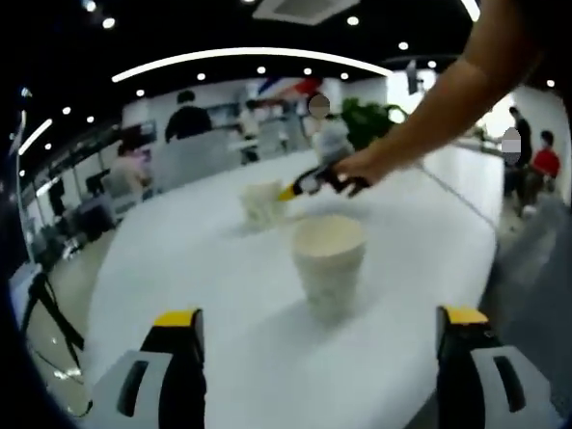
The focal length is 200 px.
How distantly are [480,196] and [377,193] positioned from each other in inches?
14.10

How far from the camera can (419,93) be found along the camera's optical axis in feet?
4.833

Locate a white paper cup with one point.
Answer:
[327, 263]

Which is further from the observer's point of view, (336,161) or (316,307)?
(336,161)

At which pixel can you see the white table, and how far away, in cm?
[206, 275], 32.6 cm

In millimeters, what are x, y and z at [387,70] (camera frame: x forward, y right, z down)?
(4309, 2719, -4224)

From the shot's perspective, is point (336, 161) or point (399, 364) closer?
point (399, 364)

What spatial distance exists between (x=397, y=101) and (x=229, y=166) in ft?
18.483

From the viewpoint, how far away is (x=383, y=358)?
151mm

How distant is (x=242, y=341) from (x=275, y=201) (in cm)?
29.5

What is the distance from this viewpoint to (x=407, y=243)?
310mm

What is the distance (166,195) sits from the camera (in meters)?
0.944

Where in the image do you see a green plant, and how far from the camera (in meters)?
[370,120], 0.686 meters

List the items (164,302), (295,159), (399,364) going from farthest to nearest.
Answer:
(295,159)
(164,302)
(399,364)

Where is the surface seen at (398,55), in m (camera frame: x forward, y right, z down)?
(3.445, 2.652, -4.146)

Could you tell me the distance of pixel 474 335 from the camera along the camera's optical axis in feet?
0.153

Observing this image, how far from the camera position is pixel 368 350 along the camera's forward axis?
0.539 ft

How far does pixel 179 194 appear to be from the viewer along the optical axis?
0.892m

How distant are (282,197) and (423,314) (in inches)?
13.72

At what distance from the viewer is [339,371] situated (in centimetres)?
15.1
